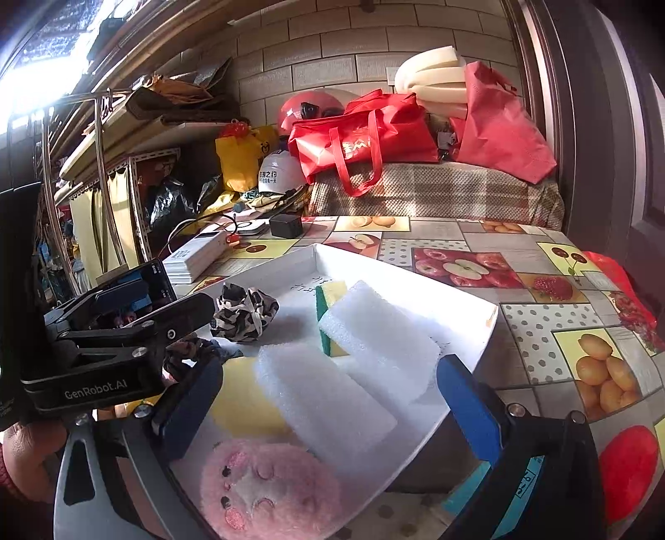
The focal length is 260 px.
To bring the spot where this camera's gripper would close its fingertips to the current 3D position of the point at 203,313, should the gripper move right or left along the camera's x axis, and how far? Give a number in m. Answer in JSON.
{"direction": "left", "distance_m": 0.071}

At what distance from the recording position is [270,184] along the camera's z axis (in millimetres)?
819

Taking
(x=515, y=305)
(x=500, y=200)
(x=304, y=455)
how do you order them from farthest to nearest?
(x=500, y=200) > (x=515, y=305) > (x=304, y=455)

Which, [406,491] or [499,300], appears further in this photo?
[499,300]

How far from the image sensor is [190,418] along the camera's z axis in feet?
0.239

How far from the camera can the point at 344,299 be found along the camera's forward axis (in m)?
0.181

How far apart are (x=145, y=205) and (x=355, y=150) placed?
0.874 m

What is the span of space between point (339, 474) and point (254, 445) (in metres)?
0.056

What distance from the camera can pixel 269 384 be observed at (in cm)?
13.9

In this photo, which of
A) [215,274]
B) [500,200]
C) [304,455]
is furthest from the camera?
[500,200]

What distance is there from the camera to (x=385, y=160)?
0.603 meters

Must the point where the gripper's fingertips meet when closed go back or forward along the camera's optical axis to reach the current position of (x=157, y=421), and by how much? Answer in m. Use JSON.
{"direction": "back", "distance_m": 0.071}

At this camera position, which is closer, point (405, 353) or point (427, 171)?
point (405, 353)

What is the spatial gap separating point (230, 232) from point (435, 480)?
1.858 ft

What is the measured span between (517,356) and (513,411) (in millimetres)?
169

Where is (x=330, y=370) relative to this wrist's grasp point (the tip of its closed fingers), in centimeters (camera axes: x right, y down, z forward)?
(0.0, 1.9, 2.5)

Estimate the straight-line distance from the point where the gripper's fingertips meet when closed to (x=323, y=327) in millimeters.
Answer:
43

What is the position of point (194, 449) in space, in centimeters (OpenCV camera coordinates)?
(-9.5, 11.9, 13.4)

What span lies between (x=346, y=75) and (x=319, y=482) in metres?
1.133

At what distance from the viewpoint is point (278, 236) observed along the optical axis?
529 mm

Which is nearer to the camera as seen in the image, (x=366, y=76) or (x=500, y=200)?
(x=500, y=200)

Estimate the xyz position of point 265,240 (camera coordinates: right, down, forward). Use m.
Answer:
(-0.132, -0.086, 0.519)

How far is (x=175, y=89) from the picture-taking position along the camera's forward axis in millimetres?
603

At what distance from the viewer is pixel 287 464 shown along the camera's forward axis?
97 millimetres

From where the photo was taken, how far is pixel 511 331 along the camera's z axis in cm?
21.4

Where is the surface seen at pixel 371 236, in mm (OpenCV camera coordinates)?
(80, -86, 476)

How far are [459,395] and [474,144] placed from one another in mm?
673
